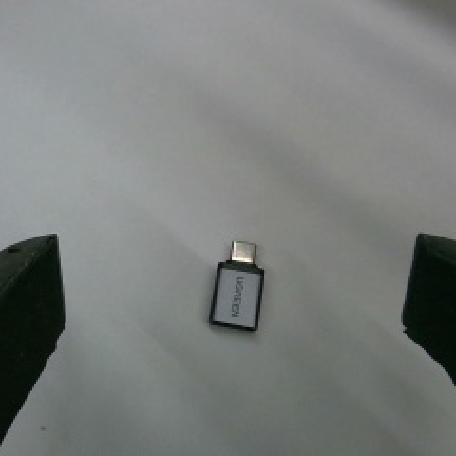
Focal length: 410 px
**What is the depth value of the small black USB adapter?
A: 4.7 cm B: 12.6 cm C: 7.7 cm D: 20.4 cm**
B: 12.6 cm

**real length of the small black USB adapter?
A: 2.6 cm B: 5.5 cm**
A: 2.6 cm

**the small black USB adapter how wide
A: 1.3 cm B: 6.3 cm C: 13.7 cm D: 2.9 cm**
A: 1.3 cm

